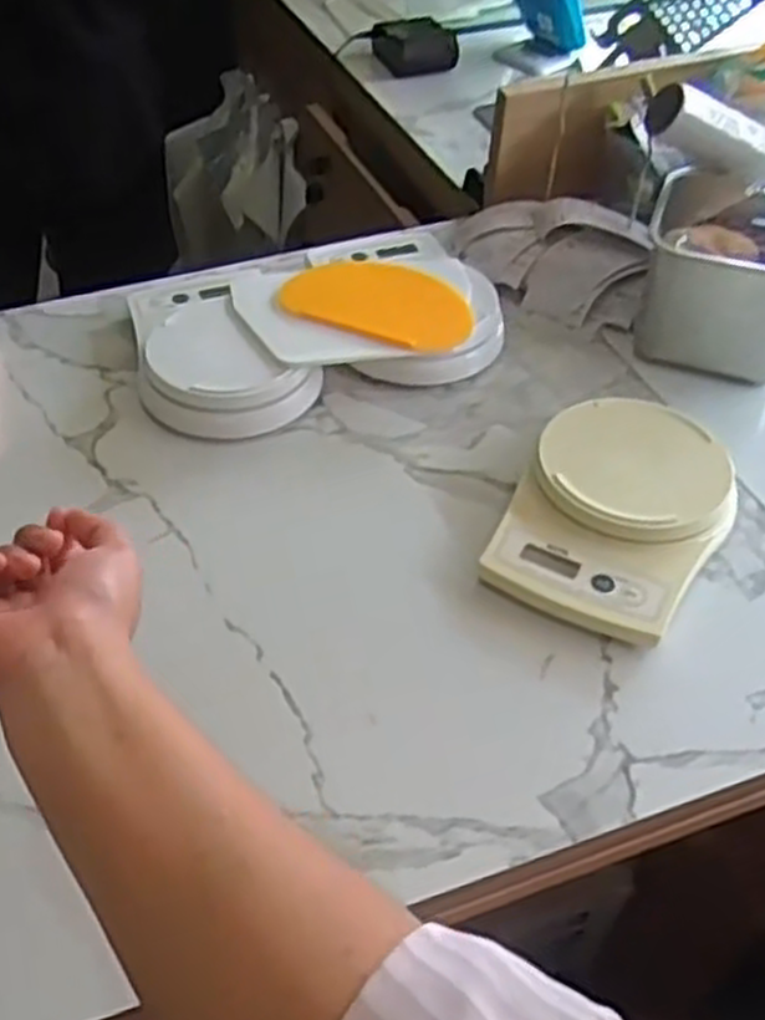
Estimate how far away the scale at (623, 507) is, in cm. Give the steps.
Endpoints: (670, 408), (564, 621)
True span ≈ 15.9 cm
Span in the image = √((670 - 564)² + (621 - 408)²) = 238 px
Focal length ≈ 1000 px
Depth = focal length · true span / span in the image = 1000 · 15.9 / 238 = 66.8 cm
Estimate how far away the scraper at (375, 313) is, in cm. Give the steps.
Endpoints: (289, 279), (471, 334)
True span ≈ 15.3 cm
Span in the image = √((471 - 289)² + (334 - 279)²) = 190 px
Depth = focal length · true span / span in the image = 1000 · 15.3 / 190 = 80.5 cm
